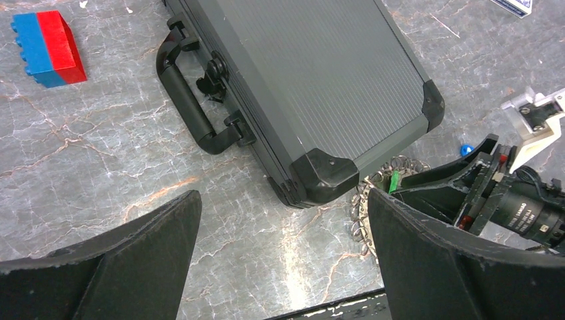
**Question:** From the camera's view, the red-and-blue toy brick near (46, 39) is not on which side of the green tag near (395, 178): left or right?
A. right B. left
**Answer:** A.

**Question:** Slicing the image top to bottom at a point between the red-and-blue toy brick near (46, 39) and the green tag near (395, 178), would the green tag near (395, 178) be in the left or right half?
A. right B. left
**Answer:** A.

